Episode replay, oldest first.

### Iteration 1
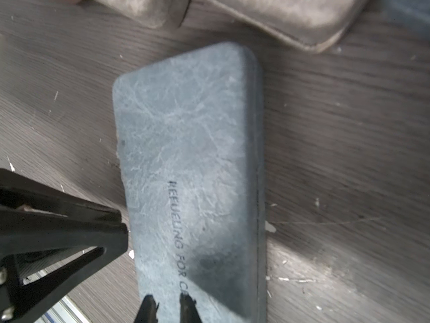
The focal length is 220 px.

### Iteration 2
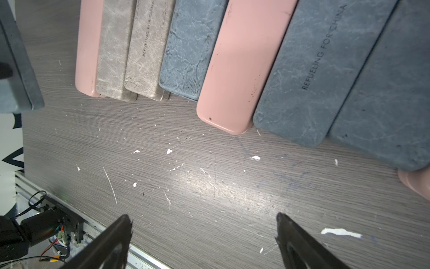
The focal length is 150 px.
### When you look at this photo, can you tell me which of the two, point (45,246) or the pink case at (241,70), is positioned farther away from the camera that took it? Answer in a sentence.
My answer is point (45,246).

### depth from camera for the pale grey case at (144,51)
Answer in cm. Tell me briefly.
Close to 21.7cm.

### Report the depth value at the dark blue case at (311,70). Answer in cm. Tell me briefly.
Around 13.6cm.

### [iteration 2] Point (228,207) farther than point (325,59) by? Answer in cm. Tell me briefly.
8.5cm.

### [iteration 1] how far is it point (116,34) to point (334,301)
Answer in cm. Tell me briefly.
Around 18.5cm, point to point.

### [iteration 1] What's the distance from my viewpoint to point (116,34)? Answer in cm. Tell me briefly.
13.8cm.

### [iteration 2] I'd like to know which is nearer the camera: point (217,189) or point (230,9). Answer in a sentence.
It looks like point (230,9) is nearer.

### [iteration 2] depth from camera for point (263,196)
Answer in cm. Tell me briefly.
About 19.3cm from the camera.

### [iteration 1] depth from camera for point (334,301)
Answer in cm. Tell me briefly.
Estimated at 11.7cm.

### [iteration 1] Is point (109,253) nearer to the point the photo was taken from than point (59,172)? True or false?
true

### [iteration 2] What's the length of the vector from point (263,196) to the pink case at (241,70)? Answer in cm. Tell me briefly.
About 14.6cm apart.

